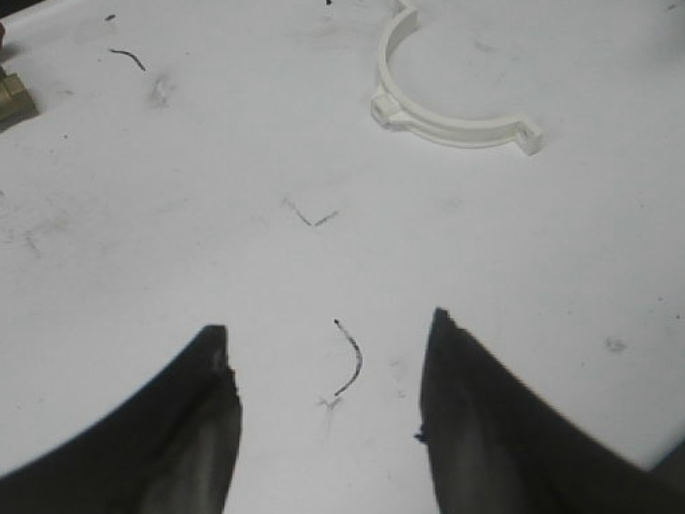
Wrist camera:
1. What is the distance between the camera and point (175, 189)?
0.405 m.
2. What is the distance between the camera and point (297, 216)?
0.396 m.
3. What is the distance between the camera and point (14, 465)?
0.327 m.
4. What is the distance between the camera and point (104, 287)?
0.373 m.
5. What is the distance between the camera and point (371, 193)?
0.404 m.
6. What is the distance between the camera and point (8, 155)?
0.417 m.
